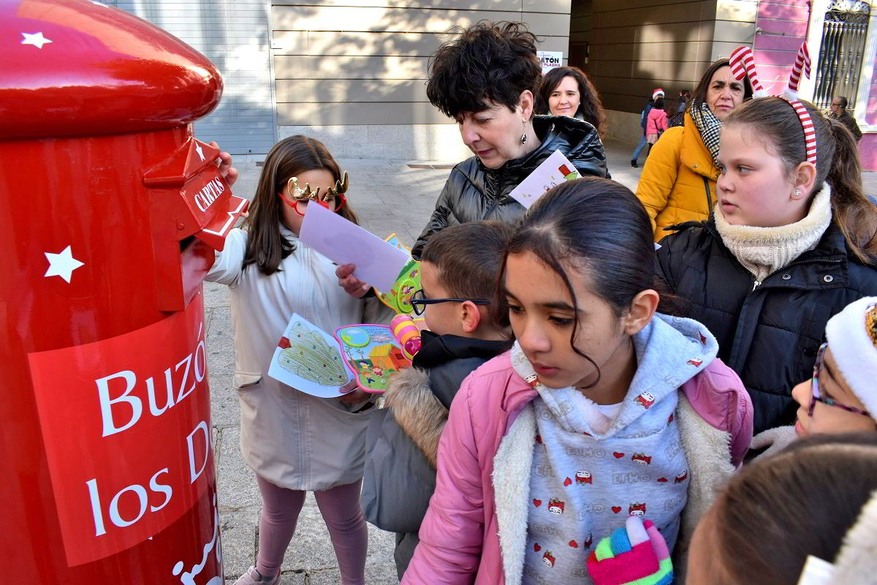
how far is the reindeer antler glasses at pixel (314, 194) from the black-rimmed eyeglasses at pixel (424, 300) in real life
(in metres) roughly 0.45 metres
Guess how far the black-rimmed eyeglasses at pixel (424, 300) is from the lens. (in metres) roughly 1.81 metres
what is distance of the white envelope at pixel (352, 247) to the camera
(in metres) roughly 2.05 metres
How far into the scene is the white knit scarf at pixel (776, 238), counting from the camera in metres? roughly 1.81 metres
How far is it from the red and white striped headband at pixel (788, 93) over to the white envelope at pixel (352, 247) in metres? roughly 0.84 metres
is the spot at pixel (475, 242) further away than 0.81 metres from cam yes
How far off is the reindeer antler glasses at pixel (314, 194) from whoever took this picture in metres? roughly 2.14 metres
